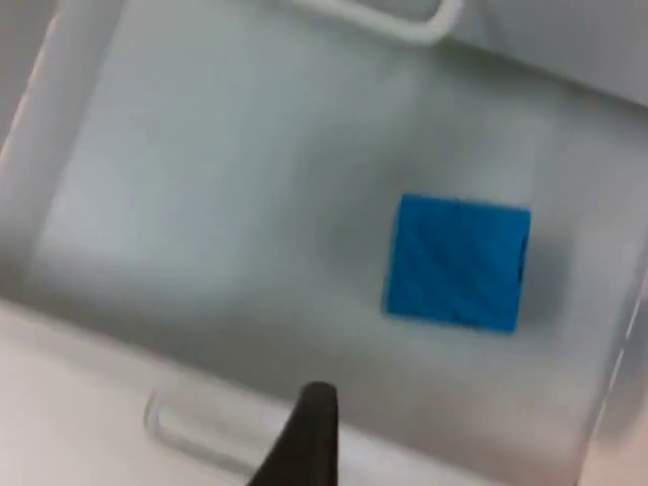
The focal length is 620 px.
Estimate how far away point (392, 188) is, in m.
0.306
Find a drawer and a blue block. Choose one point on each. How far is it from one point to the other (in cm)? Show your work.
Drawer: pixel (203, 192), depth ~ 30.5 cm
Blue block: pixel (460, 261), depth ~ 23.7 cm
Gap in the image plane ~ 11.7 cm
Depth gap = 30.5 - 23.7 = 6.8 cm
Total distance = sqrt(gap in the image plane**2 + depth gap**2) = sqrt(11.7**2 + 6.8**2) = 13.5 cm
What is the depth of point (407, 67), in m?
0.276
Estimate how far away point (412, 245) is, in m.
0.239
